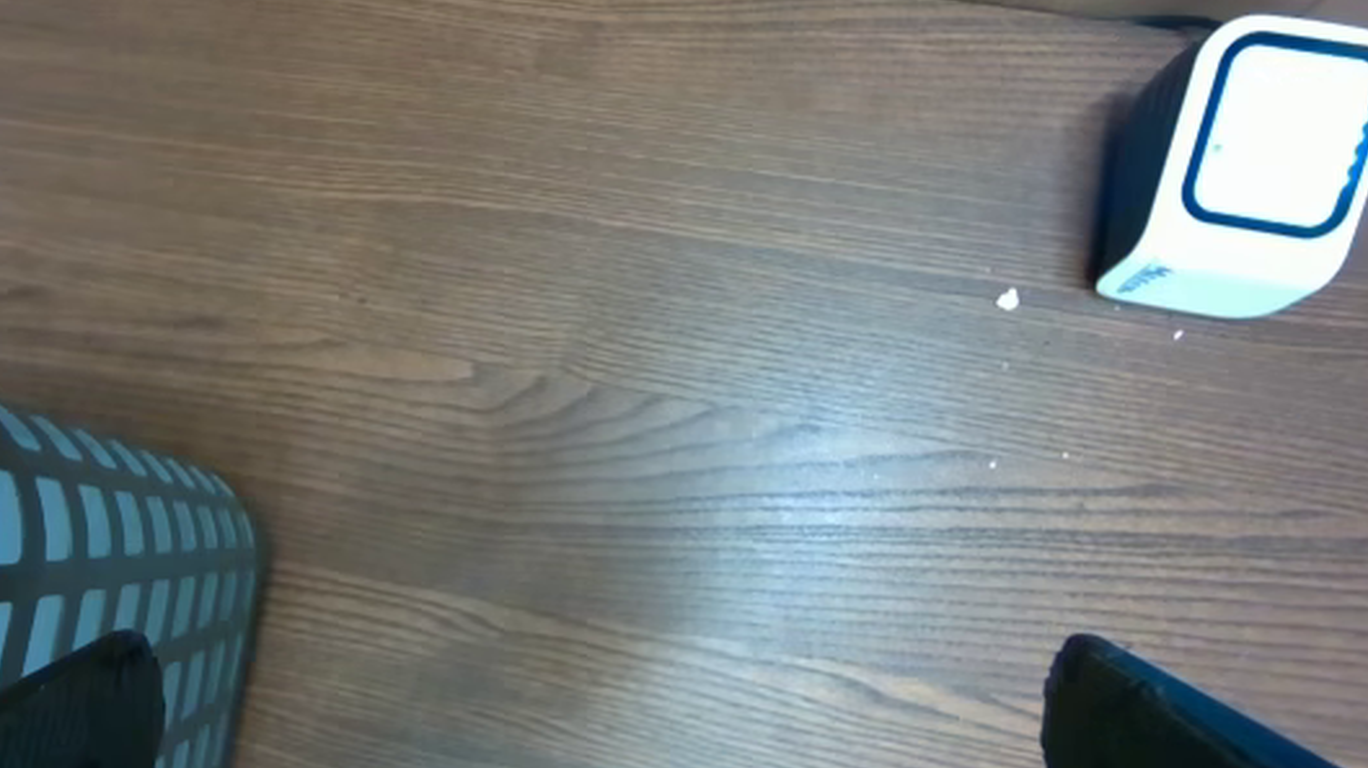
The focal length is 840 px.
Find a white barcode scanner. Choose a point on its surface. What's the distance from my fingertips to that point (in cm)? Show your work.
Where the fingertips would meet: at (583, 681), depth ≈ 9.5 cm
White barcode scanner: at (1250, 146), depth ≈ 37.9 cm
Ahead = object depth - fingertip depth = 37.9 - 9.5 = 28.4 cm
Right of the fingertips ≈ 30.2 cm
Down from the fingertips ≈ -14.3 cm
Straight-line distance = sqrt(ahead^2 + right^2 + down^2) = sqrt(28.4^2 + 30.2^2 + (-14.3)^2) = 43.9 cm
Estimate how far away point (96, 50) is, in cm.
50.3
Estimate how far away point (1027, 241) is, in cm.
45.6
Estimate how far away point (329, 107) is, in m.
0.49
